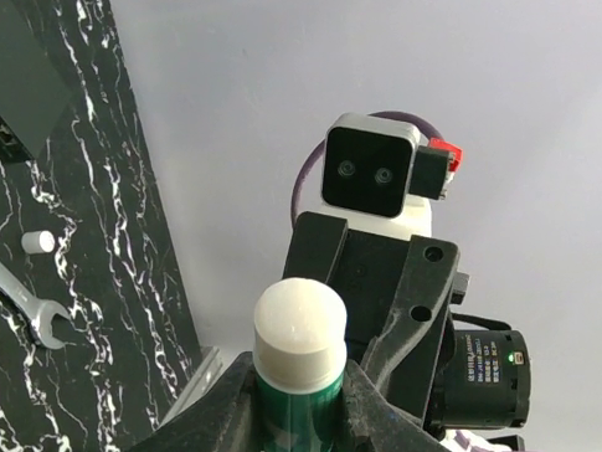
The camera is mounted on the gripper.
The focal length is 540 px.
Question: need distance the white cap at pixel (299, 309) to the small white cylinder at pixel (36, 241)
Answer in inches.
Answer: ~18.6 in

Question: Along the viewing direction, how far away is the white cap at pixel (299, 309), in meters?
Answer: ~0.098 m

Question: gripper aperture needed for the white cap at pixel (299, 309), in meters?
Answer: ~0.016 m

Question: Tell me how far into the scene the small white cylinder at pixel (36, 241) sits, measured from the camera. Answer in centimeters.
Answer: ~49.5 cm

